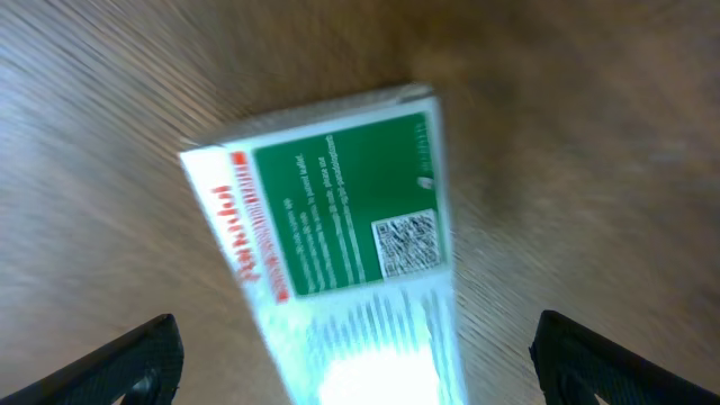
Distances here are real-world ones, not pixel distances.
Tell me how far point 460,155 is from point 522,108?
0.065 feet

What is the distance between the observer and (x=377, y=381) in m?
0.092

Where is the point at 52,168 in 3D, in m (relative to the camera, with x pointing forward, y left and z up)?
(0.100, 0.085, 0.010)

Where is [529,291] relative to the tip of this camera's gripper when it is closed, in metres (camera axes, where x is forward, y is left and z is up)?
(0.024, -0.056, 0.005)

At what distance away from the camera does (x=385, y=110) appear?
6.9 cm

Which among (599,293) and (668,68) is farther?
(599,293)

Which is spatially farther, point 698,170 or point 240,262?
point 698,170

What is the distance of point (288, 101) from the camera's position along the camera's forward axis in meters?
0.094

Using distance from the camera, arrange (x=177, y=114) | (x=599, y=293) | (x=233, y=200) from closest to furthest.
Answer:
1. (x=233, y=200)
2. (x=177, y=114)
3. (x=599, y=293)

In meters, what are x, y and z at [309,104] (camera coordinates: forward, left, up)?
(0.094, 0.013, 0.026)

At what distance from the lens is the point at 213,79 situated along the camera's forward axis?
91mm

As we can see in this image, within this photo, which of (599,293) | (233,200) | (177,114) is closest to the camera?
(233,200)

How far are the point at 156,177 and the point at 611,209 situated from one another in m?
0.132

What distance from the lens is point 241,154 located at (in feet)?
0.231

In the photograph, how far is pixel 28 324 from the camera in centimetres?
12.1

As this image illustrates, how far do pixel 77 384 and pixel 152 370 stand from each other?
0.85 inches

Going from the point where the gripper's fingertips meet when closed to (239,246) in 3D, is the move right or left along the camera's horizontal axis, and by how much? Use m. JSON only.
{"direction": "left", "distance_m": 0.025}

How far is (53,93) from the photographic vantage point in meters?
0.092

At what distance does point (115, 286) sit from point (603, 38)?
156 mm

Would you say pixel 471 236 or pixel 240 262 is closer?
pixel 240 262

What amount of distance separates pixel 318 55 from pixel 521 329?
4.30 inches

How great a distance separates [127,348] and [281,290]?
33 millimetres

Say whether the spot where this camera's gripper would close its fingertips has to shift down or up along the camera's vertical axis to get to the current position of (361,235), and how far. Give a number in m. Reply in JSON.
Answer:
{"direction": "up", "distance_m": 0.027}

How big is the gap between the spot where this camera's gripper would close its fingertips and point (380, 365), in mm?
10

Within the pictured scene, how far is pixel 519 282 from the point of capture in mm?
118

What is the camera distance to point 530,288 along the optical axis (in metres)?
0.119

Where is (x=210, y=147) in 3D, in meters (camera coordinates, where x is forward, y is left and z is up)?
(0.071, 0.029, 0.011)
